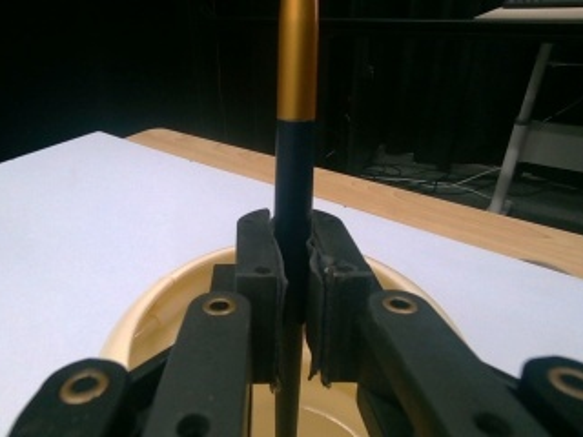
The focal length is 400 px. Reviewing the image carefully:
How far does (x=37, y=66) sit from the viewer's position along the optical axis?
95.2 cm

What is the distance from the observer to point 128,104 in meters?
1.217

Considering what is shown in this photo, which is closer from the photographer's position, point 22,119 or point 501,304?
point 501,304

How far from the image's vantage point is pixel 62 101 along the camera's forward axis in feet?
3.391

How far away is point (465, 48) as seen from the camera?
1.765 metres

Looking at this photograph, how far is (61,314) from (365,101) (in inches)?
59.81

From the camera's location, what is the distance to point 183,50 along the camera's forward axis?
133.5 cm

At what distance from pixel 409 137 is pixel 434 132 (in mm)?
124

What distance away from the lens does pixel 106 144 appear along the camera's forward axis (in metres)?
0.507

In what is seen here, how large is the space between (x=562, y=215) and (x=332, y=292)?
1.944m

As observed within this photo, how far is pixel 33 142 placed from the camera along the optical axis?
99.9 cm

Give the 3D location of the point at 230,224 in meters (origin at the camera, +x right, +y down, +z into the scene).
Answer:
(-0.053, 0.006, 0.340)

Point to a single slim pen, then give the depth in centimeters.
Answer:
(296, 182), 9.0 centimeters

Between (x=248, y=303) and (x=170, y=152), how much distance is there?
0.498 meters

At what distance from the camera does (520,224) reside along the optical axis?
374 millimetres

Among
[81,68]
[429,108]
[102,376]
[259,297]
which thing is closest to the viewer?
[102,376]

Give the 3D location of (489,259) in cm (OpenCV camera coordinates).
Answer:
(14.1, 3.0, 29.9)
